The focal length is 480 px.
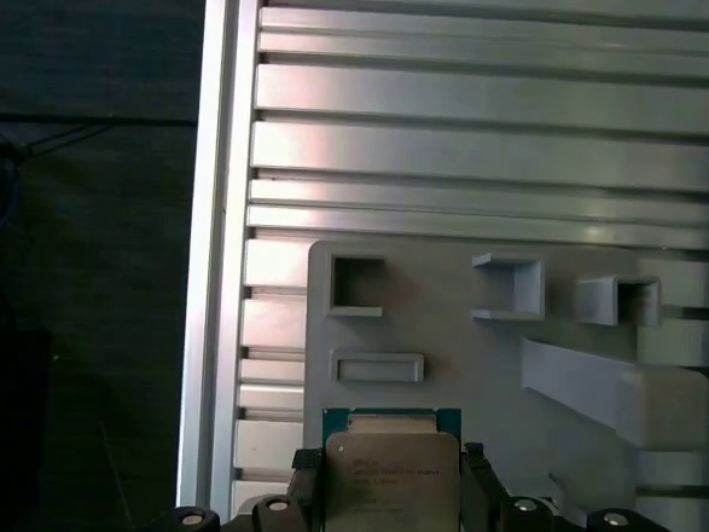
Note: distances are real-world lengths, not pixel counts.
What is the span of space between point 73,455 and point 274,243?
44.74 inches

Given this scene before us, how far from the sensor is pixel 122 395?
1.154 meters

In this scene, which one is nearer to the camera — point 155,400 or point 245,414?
point 245,414

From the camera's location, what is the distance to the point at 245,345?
12.56 inches

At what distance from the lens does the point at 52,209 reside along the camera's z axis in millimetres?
1201

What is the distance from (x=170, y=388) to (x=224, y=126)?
977mm

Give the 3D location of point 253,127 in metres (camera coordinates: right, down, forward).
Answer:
(-0.069, -0.094, 0.329)

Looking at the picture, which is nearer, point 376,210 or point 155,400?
point 376,210

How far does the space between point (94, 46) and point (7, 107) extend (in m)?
0.267

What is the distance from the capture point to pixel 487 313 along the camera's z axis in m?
0.275

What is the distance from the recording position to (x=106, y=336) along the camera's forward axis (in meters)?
1.168

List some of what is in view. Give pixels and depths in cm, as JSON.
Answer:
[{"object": "cpu", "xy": [391, 485], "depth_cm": 14.8}, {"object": "slatted metal desk", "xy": [461, 129], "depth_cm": 32.9}, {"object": "grey fixture plate", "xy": [461, 348], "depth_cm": 31.0}]

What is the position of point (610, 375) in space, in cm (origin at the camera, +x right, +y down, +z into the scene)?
(11.0, 4.7, 20.2)

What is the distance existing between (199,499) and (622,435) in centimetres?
26.1

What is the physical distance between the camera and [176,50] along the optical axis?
48.63 inches

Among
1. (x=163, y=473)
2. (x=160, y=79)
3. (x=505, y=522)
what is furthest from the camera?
(x=160, y=79)

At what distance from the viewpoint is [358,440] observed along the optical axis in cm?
14.9

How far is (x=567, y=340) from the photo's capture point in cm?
31.0
